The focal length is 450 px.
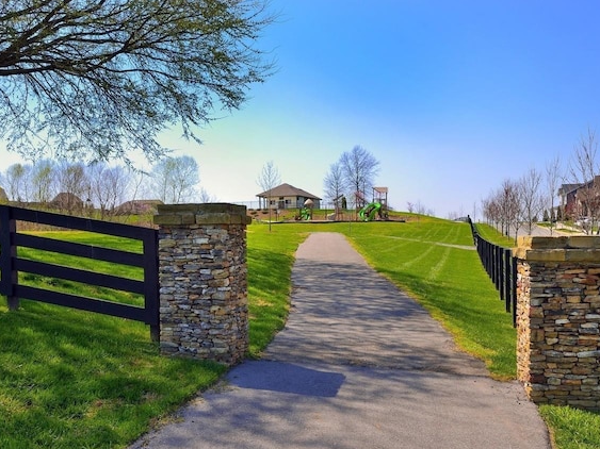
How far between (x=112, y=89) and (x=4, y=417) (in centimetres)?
748

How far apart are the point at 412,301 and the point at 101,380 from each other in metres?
7.07

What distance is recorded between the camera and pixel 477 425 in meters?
3.83

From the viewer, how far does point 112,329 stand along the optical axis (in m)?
5.78

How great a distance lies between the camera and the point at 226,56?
9.53 m

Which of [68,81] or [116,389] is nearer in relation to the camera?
[116,389]

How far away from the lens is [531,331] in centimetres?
444

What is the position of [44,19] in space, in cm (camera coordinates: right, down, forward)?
(-418, -335, 741)

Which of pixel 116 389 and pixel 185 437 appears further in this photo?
pixel 116 389

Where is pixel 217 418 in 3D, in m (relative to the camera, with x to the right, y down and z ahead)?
(-0.70, 1.66, 3.84)

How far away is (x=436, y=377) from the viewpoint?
16.6ft

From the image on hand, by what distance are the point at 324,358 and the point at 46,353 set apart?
10.3ft

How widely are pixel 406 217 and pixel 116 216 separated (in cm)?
3997

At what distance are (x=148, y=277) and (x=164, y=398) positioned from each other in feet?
5.71

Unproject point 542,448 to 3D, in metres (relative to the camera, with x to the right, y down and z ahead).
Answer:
(1.88, 1.74, 3.46)

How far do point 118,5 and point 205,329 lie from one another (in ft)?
20.1

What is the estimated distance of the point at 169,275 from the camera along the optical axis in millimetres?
5238

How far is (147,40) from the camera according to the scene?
870cm

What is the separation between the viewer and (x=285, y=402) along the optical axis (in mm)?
4215

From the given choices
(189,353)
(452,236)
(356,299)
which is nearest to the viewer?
(189,353)

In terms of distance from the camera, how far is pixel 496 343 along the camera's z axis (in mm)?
6682

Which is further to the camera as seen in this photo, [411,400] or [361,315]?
[361,315]

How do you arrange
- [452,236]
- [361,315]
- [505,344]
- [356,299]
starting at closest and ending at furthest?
[505,344], [361,315], [356,299], [452,236]
